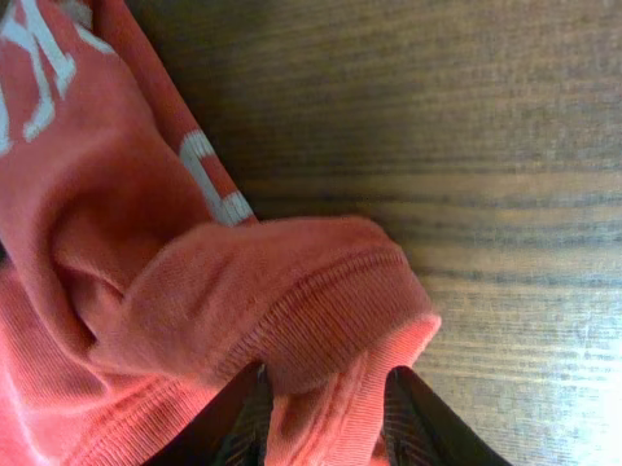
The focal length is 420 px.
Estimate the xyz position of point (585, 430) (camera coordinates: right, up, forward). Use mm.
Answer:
(72, -52, 108)

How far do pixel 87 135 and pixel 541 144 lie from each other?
108 mm

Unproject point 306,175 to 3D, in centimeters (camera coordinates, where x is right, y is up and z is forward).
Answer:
(-0.1, 1.7, 12.3)

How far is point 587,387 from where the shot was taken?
0.11 metres

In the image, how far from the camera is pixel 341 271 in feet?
0.29

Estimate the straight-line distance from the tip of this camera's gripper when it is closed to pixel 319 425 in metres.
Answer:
0.01

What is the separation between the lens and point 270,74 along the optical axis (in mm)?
121

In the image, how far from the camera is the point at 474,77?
10.3cm

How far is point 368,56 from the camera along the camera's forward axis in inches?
4.36

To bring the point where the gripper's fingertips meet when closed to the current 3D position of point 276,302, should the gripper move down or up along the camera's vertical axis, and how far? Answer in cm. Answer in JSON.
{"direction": "up", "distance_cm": 2.1}

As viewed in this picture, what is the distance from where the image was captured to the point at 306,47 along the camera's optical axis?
0.381 feet

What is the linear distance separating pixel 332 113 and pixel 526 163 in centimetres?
5.2

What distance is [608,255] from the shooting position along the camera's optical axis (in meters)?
0.10

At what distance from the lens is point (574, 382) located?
106mm

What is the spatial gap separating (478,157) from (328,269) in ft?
0.17

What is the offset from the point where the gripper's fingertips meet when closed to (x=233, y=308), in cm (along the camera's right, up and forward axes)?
(-1.9, 1.9, -0.7)

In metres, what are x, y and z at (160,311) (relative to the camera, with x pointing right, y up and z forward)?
(-0.033, -0.017, 0.093)

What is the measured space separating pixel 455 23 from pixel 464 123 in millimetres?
24

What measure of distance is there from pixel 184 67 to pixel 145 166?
1.78 inches

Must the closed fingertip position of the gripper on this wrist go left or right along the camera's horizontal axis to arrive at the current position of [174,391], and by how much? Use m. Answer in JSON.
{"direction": "left", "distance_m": 0.040}

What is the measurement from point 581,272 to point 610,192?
0.02m

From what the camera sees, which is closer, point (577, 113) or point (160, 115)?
point (577, 113)

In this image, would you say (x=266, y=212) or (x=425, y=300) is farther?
(x=266, y=212)

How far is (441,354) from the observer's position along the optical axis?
11.8 cm
